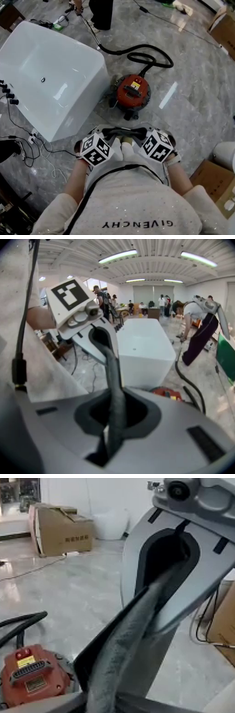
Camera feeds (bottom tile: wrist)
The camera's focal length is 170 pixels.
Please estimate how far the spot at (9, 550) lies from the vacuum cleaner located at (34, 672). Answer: Just about 2.39 m.
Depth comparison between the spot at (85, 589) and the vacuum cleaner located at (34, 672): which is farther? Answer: The spot at (85, 589) is more distant.
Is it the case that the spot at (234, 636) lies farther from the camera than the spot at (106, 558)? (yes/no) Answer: no
